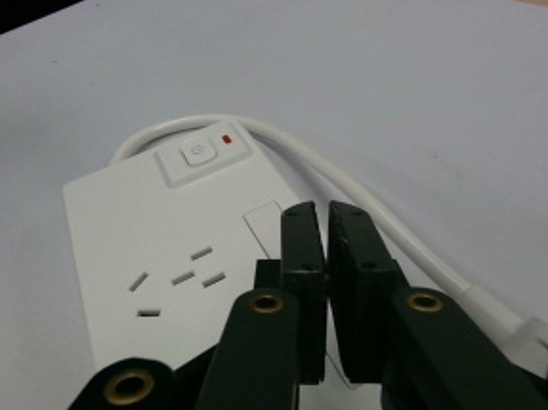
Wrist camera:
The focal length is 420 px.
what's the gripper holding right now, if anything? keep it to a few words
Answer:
nothing
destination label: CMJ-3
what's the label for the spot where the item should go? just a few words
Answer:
CMJ-3
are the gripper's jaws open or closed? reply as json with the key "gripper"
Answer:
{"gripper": "closed"}
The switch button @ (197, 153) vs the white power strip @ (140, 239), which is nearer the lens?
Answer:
the white power strip
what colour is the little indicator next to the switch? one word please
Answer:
red
